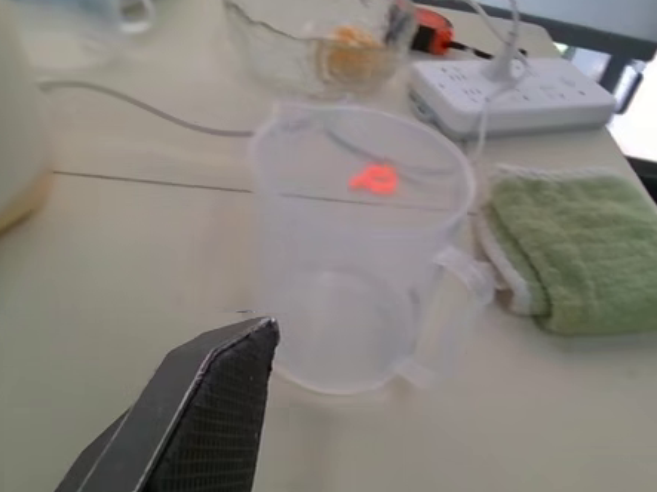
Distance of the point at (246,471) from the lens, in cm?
8.2 cm
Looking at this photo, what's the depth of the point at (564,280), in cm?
33.3 cm
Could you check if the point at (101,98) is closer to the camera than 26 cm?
no
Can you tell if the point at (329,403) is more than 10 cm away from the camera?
yes
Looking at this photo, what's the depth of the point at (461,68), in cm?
52.0 cm
